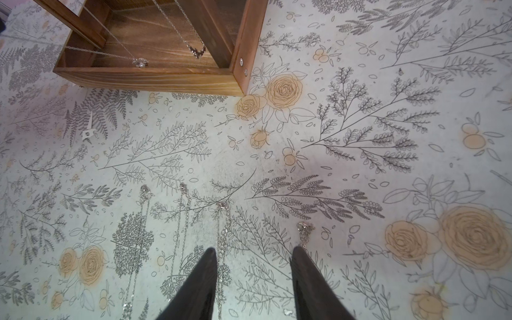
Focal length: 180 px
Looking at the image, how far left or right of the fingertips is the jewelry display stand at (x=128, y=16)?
Left 208 mm.

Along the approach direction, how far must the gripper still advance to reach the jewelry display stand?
Approx. 295 mm.

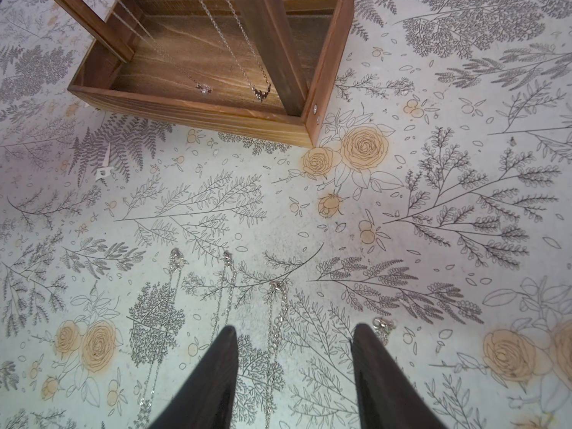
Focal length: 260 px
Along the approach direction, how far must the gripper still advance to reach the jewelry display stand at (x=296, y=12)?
Approx. 253 mm.

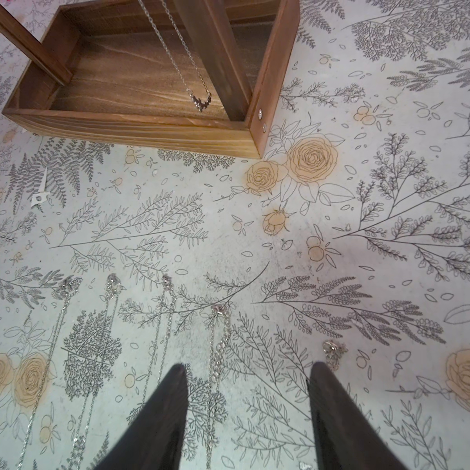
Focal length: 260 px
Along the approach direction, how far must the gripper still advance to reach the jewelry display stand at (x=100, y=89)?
Approx. 267 mm.

